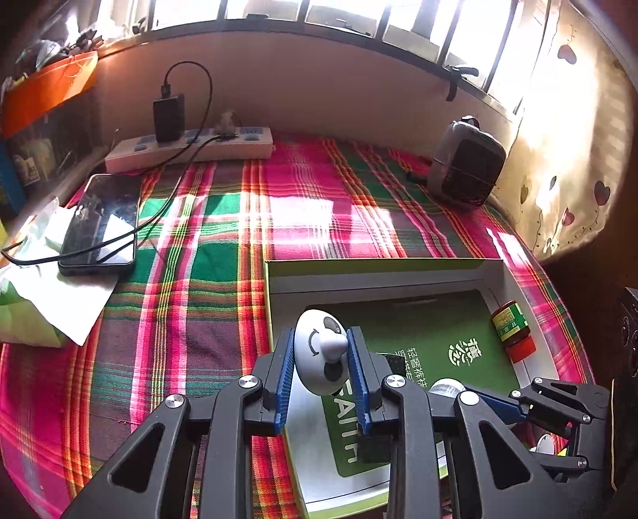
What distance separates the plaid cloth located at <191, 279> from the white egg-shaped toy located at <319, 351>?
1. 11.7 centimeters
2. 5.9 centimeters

1.

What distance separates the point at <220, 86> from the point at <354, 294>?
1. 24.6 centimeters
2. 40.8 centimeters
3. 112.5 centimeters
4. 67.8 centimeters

2.

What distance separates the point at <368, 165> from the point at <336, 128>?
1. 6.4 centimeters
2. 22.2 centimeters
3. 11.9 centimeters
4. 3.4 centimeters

3.

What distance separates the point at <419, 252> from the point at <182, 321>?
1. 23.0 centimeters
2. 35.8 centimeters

1.

